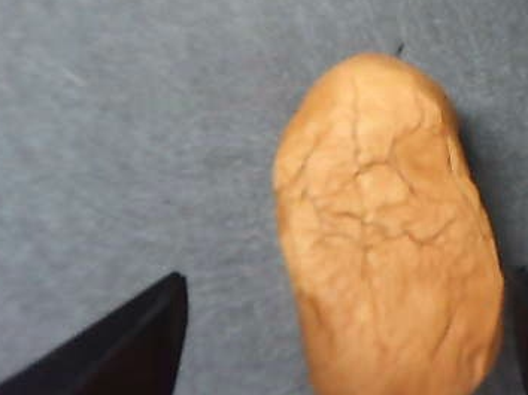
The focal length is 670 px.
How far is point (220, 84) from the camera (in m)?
0.206
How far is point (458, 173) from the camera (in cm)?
15.4
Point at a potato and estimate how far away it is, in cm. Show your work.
Position in the image: (385, 231)
Edge pixels: (288, 269), (489, 225)
Size in the image = √((489 - 288)² + (269 - 225)²) = 206 px
True size ≈ 4.6 cm
Distance from the camera = focal length · true size / size in the image = 670 · 4.6 / 206 = 15.0 cm
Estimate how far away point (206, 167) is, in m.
0.198
